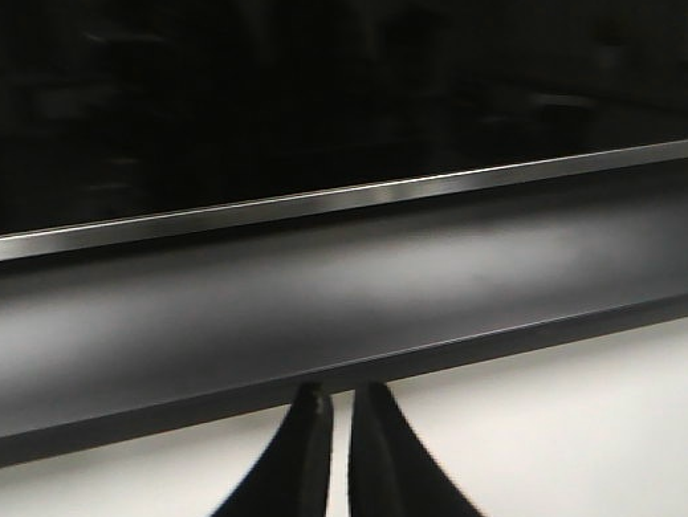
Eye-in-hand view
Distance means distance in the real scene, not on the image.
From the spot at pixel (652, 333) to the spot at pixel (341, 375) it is 29 cm.
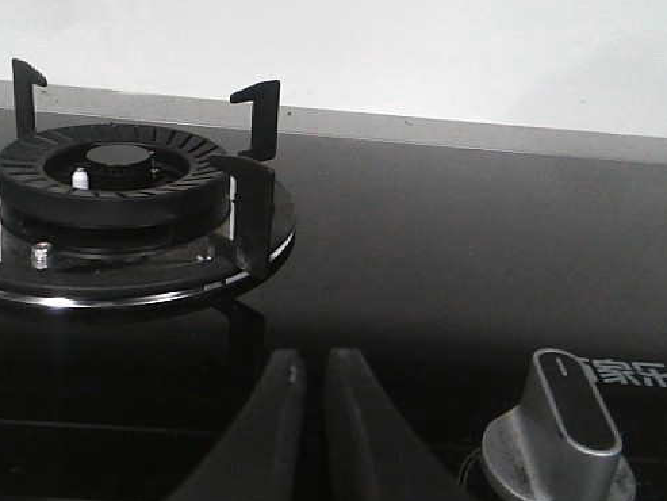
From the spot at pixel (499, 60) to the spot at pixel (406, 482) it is 55 cm.
